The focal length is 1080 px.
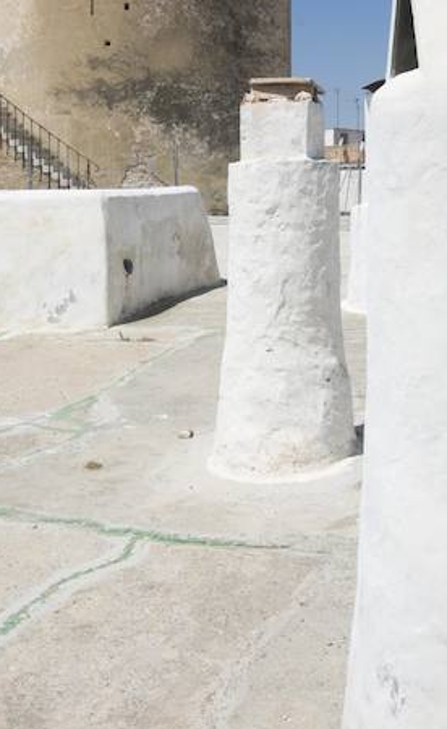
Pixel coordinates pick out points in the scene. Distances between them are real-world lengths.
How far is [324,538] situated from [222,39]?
749 inches

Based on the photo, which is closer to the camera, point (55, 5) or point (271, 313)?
point (271, 313)

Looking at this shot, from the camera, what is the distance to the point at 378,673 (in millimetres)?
2129

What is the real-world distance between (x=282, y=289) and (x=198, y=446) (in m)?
1.00

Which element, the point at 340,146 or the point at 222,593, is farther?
the point at 340,146

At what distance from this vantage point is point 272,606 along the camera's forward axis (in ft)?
11.5

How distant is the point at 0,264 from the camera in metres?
8.74

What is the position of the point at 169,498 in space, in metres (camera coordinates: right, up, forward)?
(-0.22, -0.55, 4.61)

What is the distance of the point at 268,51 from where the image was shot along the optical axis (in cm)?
2263

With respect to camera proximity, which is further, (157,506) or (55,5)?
(55,5)

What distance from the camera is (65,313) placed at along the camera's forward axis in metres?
8.66

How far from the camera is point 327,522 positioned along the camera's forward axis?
4243mm

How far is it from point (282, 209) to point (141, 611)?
6.49 feet

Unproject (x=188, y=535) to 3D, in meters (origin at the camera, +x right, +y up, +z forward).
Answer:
(-0.13, -0.63, 4.15)

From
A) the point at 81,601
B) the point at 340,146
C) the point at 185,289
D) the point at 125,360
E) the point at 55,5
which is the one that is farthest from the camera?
the point at 340,146

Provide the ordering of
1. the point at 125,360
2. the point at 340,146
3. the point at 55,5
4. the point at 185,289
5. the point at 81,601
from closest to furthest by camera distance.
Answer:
the point at 81,601 → the point at 125,360 → the point at 185,289 → the point at 55,5 → the point at 340,146

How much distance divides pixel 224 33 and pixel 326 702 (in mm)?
20247

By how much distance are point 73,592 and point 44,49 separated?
1911 cm

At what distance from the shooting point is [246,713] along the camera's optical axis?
288cm

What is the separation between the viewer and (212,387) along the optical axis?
6.64 metres

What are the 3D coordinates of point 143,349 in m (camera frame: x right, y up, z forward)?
(-0.58, 0.12, 7.89)

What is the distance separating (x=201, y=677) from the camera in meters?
3.08

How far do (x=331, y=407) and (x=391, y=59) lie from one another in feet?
9.18
